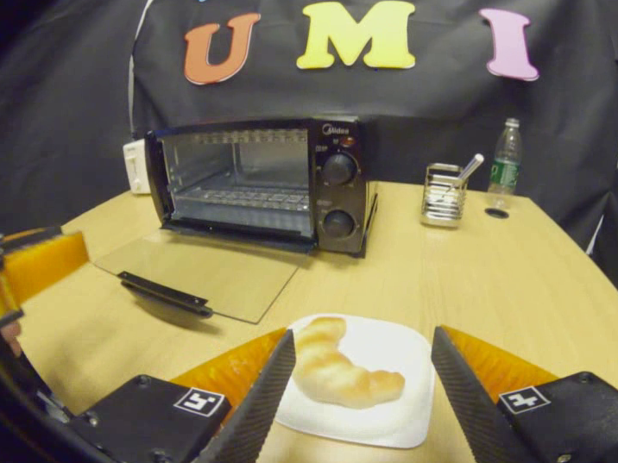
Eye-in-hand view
Query: farther from camera: the bottle at pixel (504, 164) than the white plate at pixel (394, 418)? Write 1 for yes and 0 for no.
Result: 1
Query: Estimate depth: the croissant at pixel (337, 371). I need it in meters. Round it.
Result: 0.18
Query: Report the depth value at the spot at pixel (332, 406). I need it in meters. Round it.
Result: 0.17
Query: Estimate the distance between the camera and the electric oven at pixel (259, 180). I need it in meters. Round it.
Result: 0.60
Query: For the spot at pixel (333, 134) and the spot at pixel (350, 237), whose distance to the camera is larger?
Result: spot at pixel (350, 237)
